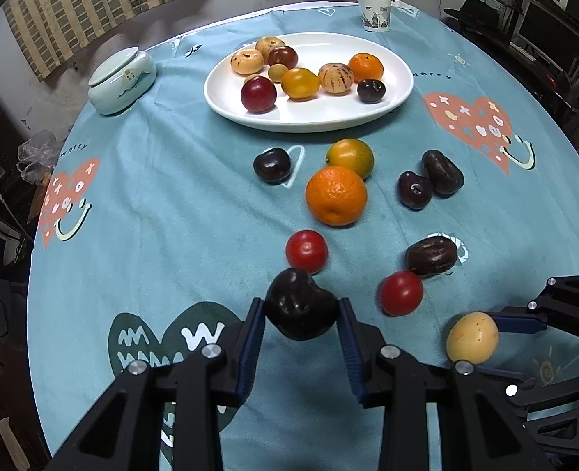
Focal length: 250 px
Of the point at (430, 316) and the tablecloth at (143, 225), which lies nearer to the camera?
the point at (430, 316)
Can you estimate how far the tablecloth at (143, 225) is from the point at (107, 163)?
roughly 14.3 centimetres
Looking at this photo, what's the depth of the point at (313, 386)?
roughly 15.0 centimetres
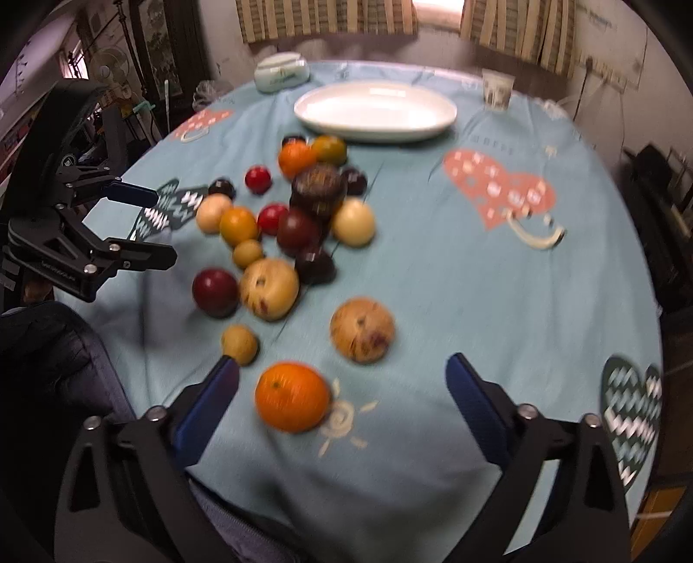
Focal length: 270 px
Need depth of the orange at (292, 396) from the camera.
roughly 13.4 centimetres
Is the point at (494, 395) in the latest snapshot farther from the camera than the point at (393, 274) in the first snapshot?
no
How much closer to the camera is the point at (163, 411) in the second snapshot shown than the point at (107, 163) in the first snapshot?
20.1 centimetres
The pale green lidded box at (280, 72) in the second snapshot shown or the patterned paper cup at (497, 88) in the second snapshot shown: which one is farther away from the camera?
the pale green lidded box
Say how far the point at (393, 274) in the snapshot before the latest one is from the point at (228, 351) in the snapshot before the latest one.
roughly 12.4 centimetres
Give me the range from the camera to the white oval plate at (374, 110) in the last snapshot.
roughly 37.4 centimetres
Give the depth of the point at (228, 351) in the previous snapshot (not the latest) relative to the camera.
roughly 8.1 centimetres
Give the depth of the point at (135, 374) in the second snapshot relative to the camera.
roughly 17.2 centimetres
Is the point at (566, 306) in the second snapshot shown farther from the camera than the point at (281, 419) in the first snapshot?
yes
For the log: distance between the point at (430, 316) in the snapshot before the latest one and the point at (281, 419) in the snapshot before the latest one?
roughly 13.2 centimetres
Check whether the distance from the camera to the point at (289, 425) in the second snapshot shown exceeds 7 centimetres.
yes
